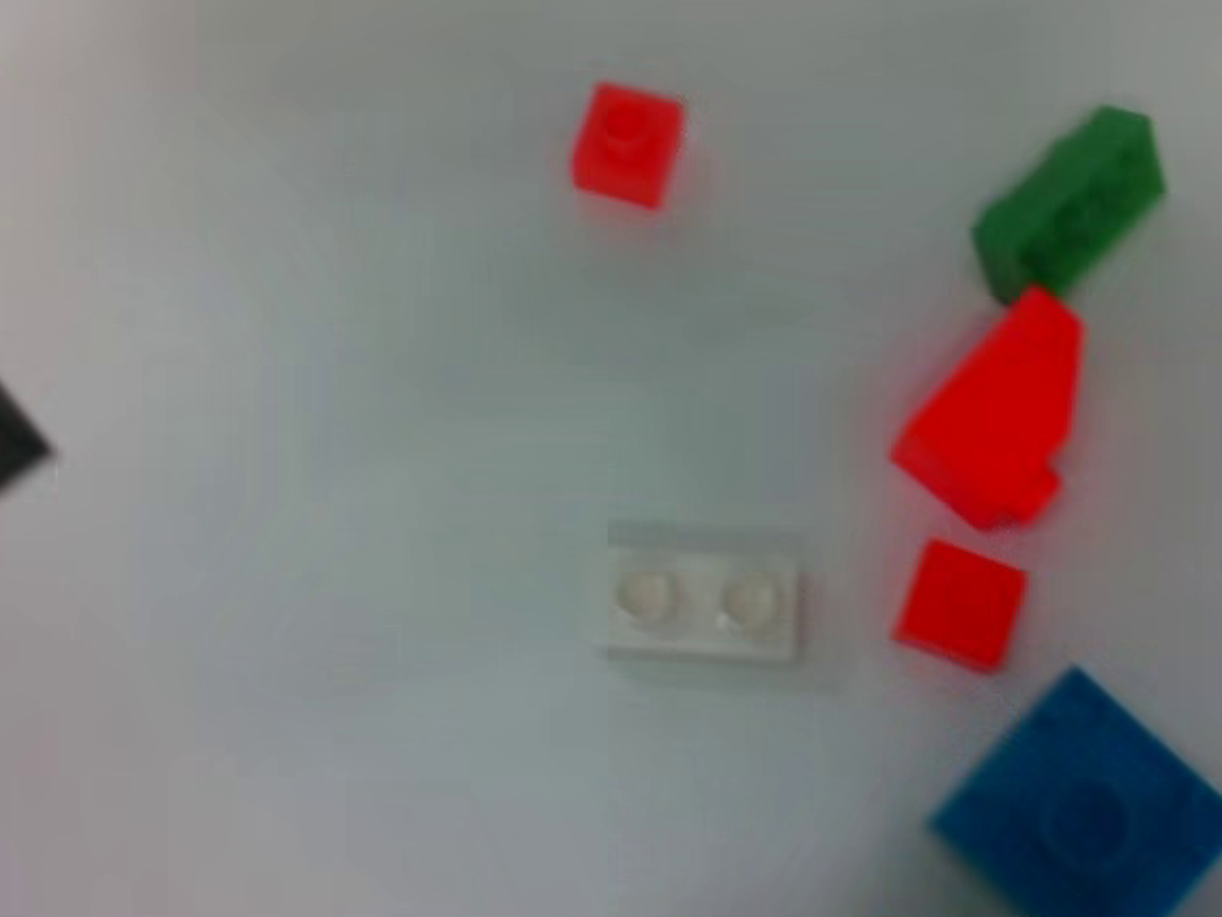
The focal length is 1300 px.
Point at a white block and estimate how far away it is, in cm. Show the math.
Position in the image: (703, 595)
Endpoints: (607, 587), (804, 599)
Span in pixels = √((804 − 607)² + (599 − 587)²) = 197 px
True span ≈ 3.1 cm
Depth = focal length × true span ÷ span in pixels = 1300 × 3.1 ÷ 197 = 20.5 cm
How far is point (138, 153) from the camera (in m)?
0.232
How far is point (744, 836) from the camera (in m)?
0.197
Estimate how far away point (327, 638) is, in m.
0.208
